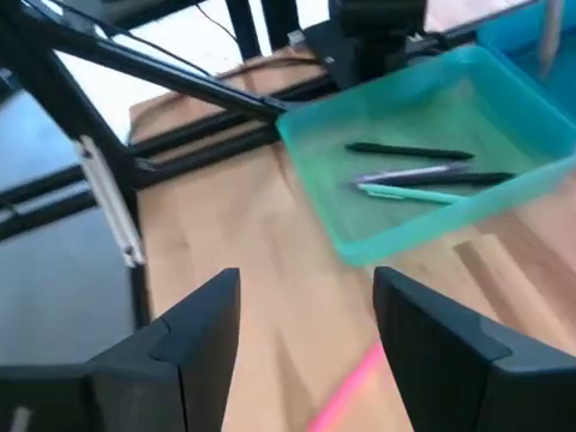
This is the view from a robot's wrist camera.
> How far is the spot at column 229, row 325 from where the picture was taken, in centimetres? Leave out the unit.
8.9
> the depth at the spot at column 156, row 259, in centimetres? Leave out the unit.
44.6
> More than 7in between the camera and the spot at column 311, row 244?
yes
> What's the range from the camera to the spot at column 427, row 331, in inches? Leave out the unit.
3.0
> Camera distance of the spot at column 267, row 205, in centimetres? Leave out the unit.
46.3
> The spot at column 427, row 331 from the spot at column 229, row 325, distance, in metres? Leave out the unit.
0.043
